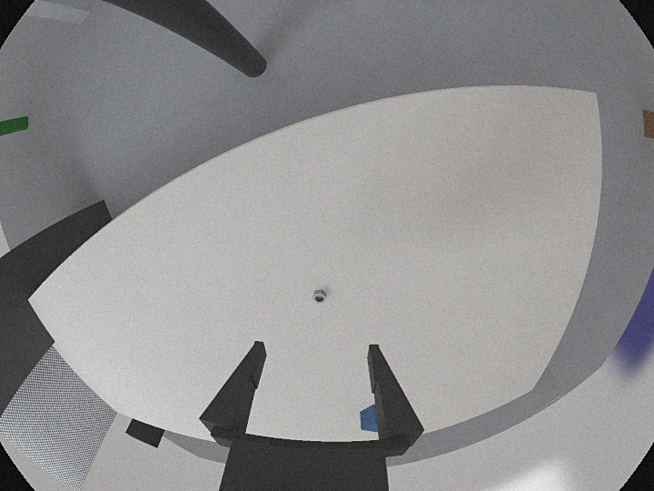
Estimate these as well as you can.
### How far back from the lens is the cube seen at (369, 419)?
Around 13.1 inches

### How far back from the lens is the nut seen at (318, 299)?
Around 9.6 inches

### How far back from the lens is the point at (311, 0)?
Around 20.8 inches

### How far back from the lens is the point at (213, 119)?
Around 28.8 inches

